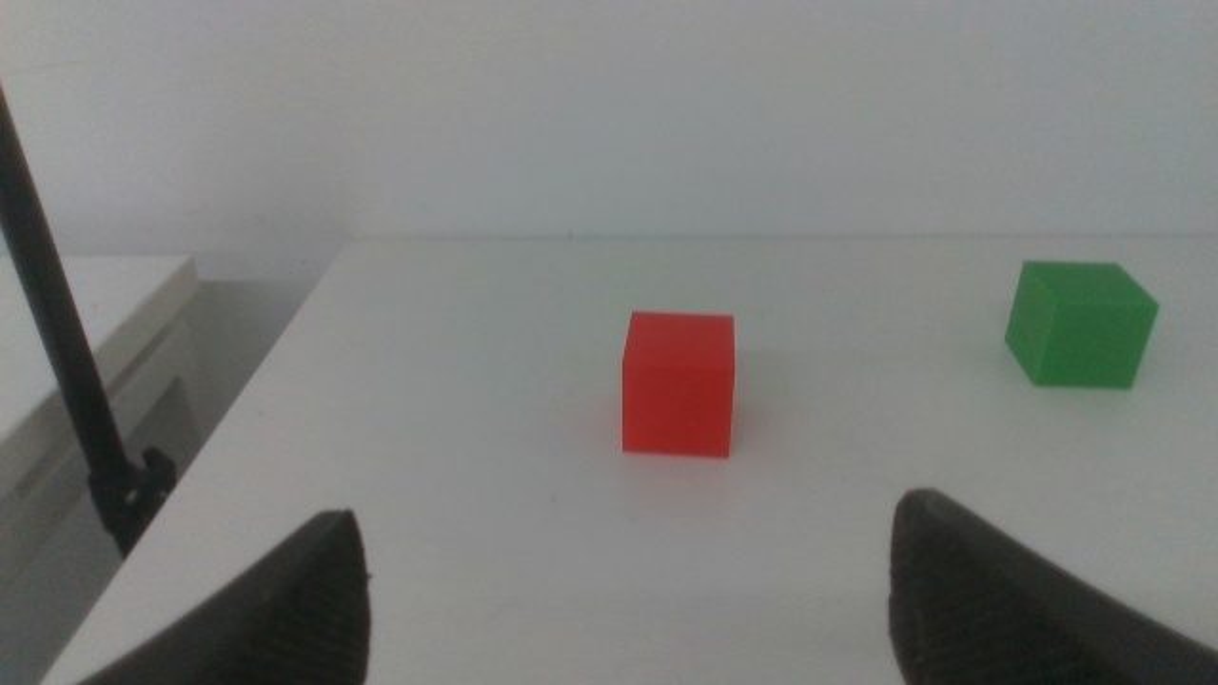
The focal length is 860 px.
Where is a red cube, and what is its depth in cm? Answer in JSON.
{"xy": [678, 383], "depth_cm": 40.2}
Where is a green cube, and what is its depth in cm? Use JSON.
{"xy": [1081, 326], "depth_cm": 45.3}
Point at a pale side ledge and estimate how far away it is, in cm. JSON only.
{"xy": [96, 303], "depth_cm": 57.7}
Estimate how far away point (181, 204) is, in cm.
64.1
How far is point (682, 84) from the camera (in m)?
0.59
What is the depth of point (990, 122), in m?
0.60
